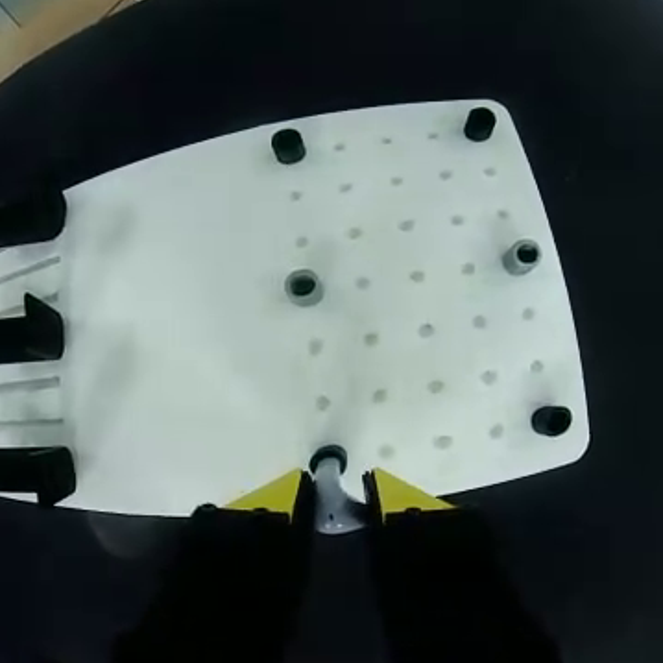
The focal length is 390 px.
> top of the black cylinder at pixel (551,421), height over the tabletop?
roughly 0.6 inches
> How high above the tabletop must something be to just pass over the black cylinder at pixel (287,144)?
roughly 0.7 inches
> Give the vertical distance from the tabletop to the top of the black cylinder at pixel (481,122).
roughly 0.7 inches
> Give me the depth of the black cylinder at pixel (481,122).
roughly 5.4 inches
